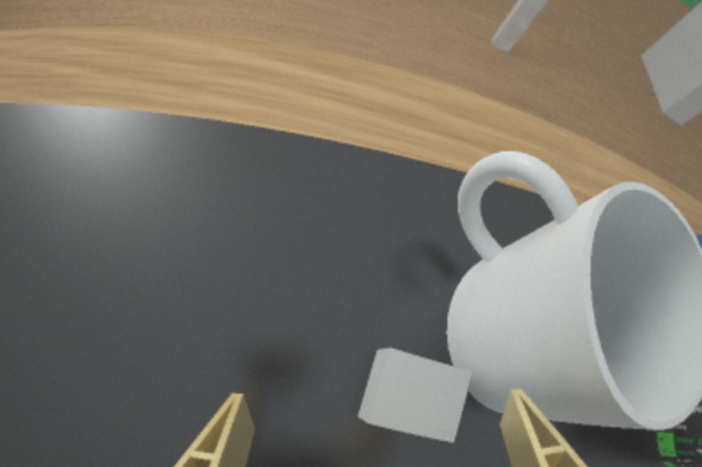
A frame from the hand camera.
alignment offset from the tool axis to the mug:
right by 5.4 centimeters, then up by 2.7 centimeters
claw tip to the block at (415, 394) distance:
4.3 centimeters
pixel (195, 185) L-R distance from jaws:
left by 8.7 centimeters
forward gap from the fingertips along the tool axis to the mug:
1.3 centimeters
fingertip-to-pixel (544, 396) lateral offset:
right by 5.9 centimeters
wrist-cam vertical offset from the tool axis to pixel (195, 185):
up by 4.7 centimeters
